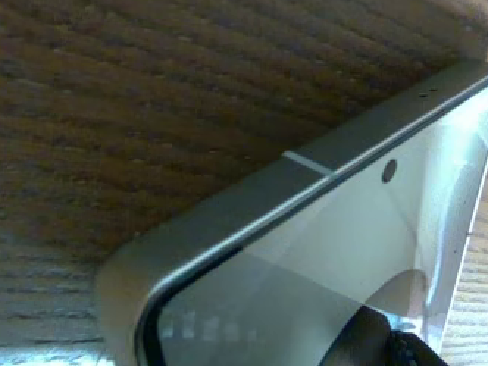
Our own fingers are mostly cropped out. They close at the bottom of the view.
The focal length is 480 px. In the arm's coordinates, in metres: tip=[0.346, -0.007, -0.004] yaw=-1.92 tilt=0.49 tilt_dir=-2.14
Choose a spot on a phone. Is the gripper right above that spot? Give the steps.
Phone: pixel (238, 293)
Spot straight below the gripper: (288, 358)
Gap right in the picture ≈ -0.012 m
Gap up in the picture ≈ 0.030 m
Picture right, in the arm's axes = (cos(yaw), sin(yaw)) = (cos(-1.92), sin(-1.92)) = (-0.342, -0.940)
Picture up, in the arm's axes = (-sin(yaw), cos(yaw)) = (0.940, -0.342)
Move = gap right * picture right + gap up * picture up = -0.012 * (-0.342, -0.940) + 0.030 * (0.940, -0.342) = (0.032, 0.001) m
Target = tip + move = (0.346, -0.007) + (0.032, 0.001) = (0.378, -0.006) m
Length of the move = sqrt(0.032^2 + 0.001^2) = 0.032 m
Lined up (within 0.02 m)? 0.032 >= 0.02, so no
